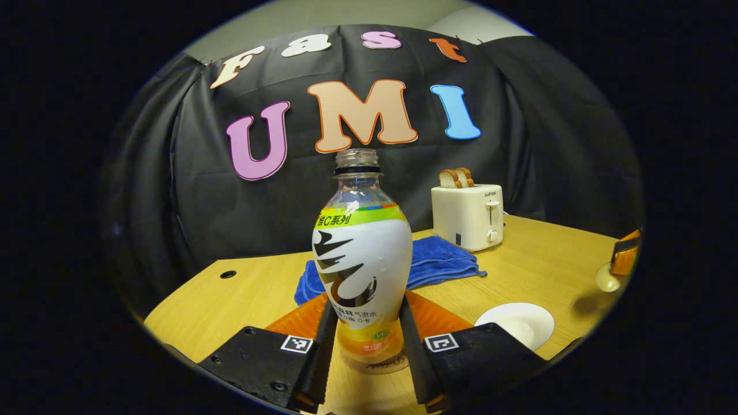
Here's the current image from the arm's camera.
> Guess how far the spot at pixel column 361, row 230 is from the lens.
~8.5cm
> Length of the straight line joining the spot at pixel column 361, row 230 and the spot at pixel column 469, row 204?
~32.1cm
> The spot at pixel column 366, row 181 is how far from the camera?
~10.1cm
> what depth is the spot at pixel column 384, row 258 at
~8.8cm
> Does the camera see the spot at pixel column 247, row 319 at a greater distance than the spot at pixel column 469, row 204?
Nope
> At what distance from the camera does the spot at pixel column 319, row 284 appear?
~28.6cm
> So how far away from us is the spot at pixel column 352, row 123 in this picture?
~53.7cm
